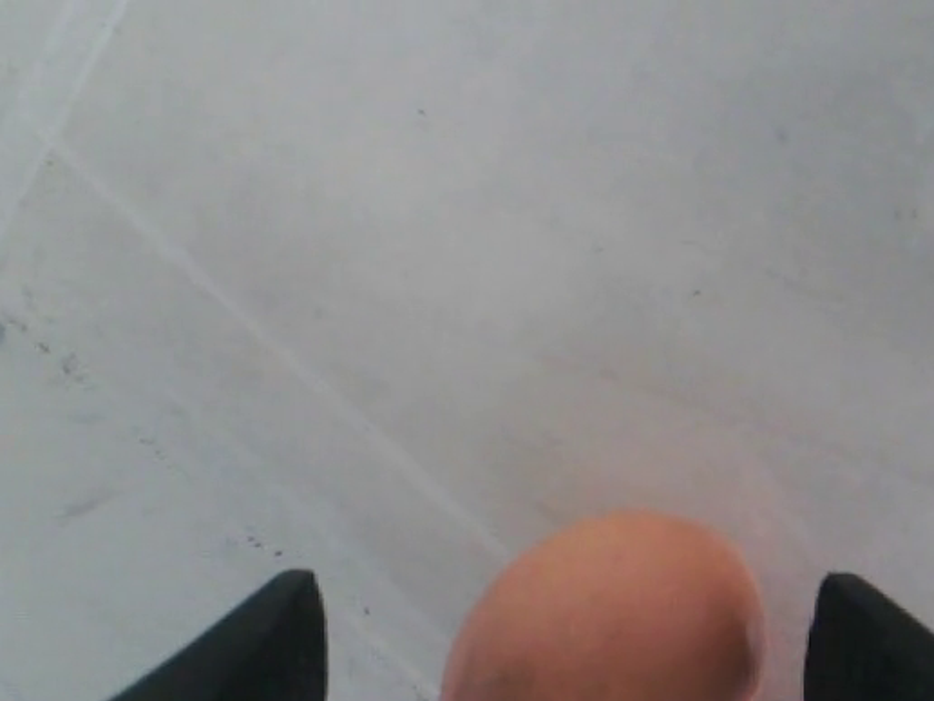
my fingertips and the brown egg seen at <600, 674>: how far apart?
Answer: 0.6 cm.
